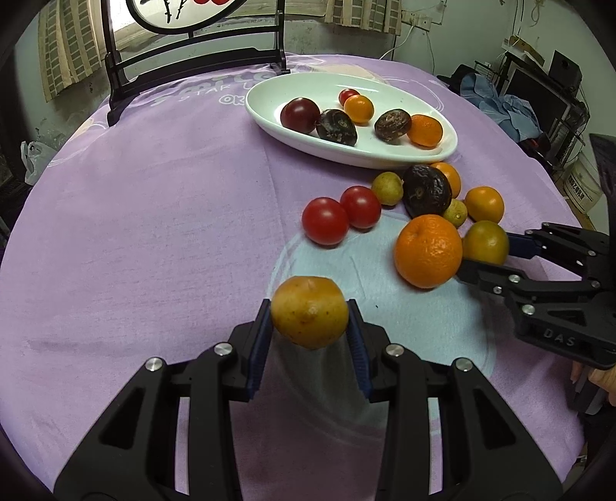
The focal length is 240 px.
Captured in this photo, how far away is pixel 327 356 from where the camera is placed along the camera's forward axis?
11.6 centimetres

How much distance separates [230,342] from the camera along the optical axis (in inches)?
3.33

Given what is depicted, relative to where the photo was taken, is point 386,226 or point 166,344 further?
point 386,226

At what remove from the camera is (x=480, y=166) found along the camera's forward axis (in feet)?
0.762

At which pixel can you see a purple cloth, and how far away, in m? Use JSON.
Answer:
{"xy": [154, 231], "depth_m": 0.153}

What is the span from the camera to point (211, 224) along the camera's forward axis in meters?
0.160

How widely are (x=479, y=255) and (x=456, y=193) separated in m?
0.065

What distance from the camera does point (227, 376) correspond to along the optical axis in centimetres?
6.7

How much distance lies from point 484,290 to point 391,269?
66mm

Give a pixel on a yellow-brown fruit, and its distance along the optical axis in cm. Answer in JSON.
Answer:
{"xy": [310, 316], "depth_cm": 9.3}

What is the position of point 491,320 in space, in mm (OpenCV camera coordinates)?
(134, 55, 127)

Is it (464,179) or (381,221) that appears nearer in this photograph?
(381,221)

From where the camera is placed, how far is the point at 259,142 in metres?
0.219

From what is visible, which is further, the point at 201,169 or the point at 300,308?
the point at 201,169

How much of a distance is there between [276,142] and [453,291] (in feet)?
0.669

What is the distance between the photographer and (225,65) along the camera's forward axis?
34.3 cm

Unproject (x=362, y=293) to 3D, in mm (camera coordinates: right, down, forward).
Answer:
(33, 30, 139)

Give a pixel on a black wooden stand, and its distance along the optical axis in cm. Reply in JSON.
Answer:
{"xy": [185, 62], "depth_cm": 31.0}

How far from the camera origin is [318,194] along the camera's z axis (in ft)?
0.598

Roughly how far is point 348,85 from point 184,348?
0.388 metres
